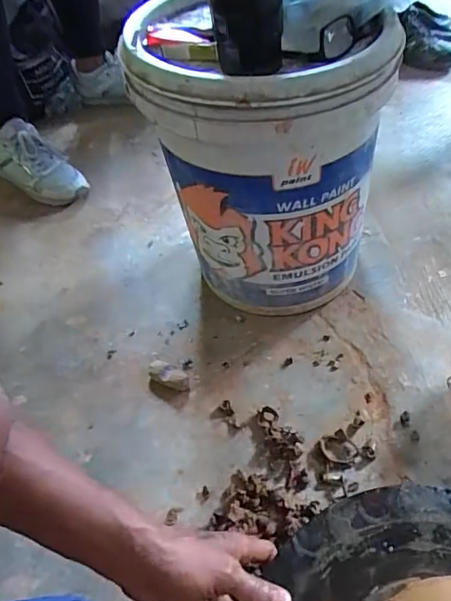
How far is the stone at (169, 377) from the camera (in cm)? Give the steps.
Edge pixels: (148, 367), (189, 384)
Actual size ≈ 6.2 cm
Size in the image = √((189 - 148)² + (384 - 367)²) = 44 px
Focal length ≈ 470 px
Distance from the camera = focal length × actual size / size in the image = 470 × 6.2 / 44 = 66.2 cm
